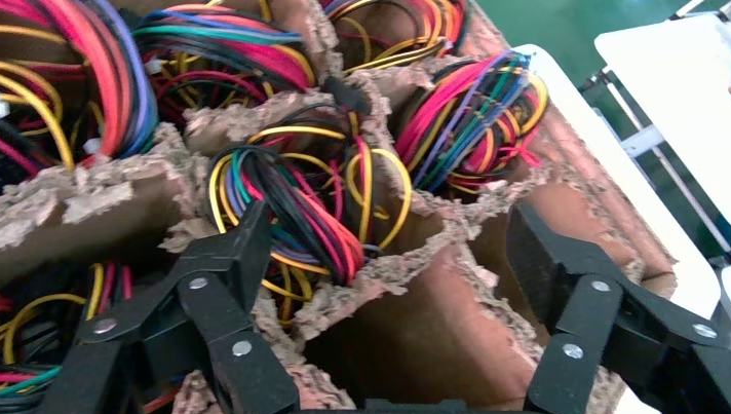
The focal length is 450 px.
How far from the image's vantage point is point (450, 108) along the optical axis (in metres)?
0.257

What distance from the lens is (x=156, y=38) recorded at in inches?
7.76

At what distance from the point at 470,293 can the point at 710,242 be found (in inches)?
107.47

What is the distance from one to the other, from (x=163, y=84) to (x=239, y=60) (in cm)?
4.7

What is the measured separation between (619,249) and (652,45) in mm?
1499

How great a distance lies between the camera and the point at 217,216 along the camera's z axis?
0.567 ft

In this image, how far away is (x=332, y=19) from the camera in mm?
265

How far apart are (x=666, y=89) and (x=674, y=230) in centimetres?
63.8

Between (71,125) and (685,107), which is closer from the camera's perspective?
(71,125)

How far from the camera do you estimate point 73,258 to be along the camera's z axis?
170 millimetres

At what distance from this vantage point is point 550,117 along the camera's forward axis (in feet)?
0.880

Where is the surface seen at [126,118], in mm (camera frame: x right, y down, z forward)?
(-90, -33, 168)

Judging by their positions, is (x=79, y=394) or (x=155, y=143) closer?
(x=79, y=394)

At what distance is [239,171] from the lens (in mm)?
176

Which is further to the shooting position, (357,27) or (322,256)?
(357,27)

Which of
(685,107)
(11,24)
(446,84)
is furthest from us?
(685,107)

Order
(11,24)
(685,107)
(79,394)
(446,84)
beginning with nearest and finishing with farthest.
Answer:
(79,394), (11,24), (446,84), (685,107)

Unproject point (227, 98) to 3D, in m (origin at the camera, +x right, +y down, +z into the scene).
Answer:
(-0.072, -0.057, 0.232)

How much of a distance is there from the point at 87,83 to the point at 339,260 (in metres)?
0.130

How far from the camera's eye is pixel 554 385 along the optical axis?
3.19 inches

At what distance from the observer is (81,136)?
0.196 m

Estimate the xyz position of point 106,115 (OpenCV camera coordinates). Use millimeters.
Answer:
(-98, -34, 167)
